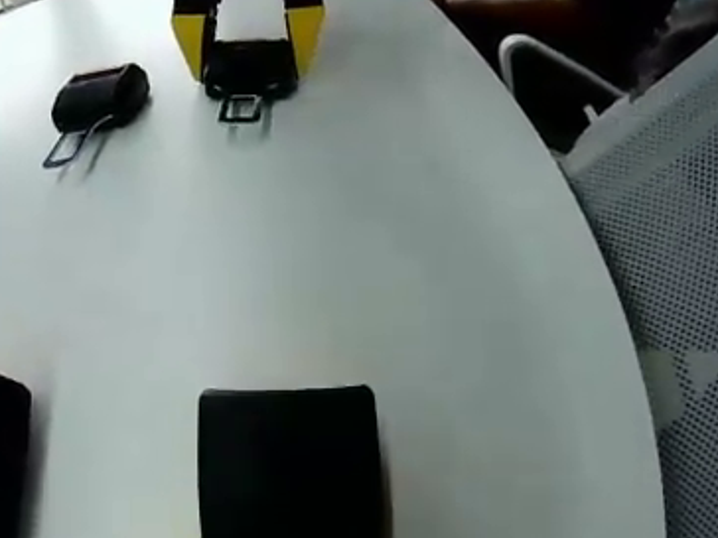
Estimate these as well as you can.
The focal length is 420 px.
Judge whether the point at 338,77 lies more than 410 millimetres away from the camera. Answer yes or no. No.
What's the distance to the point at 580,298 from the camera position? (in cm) Its depth is about 18.2 centimetres.
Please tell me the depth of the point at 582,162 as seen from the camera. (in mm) Estimated at 234 millimetres.
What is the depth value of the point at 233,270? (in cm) 15.6 centimetres.
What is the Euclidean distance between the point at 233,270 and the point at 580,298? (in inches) 6.2 inches
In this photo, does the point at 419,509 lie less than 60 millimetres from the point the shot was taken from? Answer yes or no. No.
